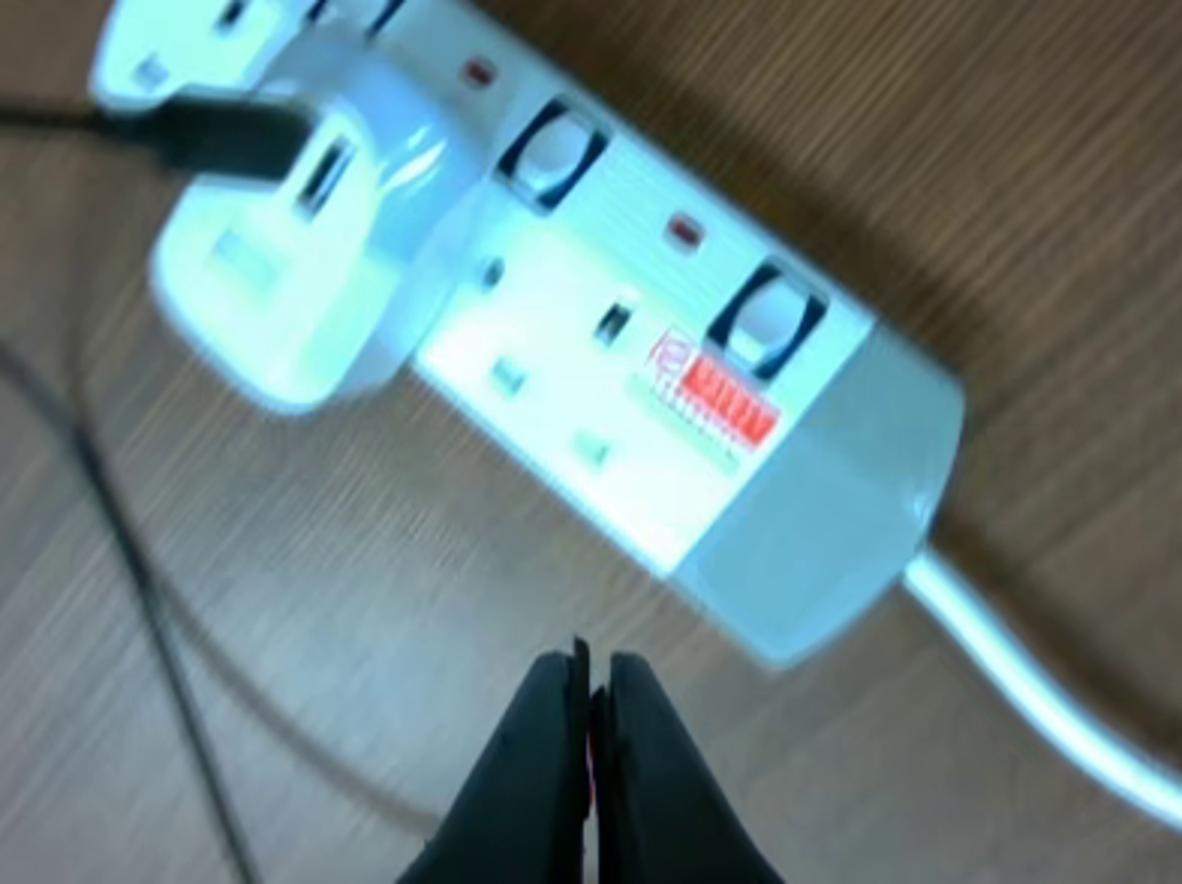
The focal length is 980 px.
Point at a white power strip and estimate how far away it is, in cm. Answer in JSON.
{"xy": [645, 344], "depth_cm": 19.1}
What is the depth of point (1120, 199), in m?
0.19
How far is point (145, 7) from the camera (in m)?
0.22
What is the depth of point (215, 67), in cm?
21.5
